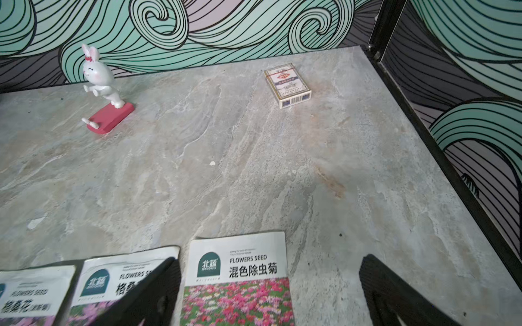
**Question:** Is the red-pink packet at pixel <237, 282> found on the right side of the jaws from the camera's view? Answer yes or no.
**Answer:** no

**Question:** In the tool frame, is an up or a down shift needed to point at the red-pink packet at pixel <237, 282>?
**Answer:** down

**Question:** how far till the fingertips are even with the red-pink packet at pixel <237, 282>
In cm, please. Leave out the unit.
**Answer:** 6.1

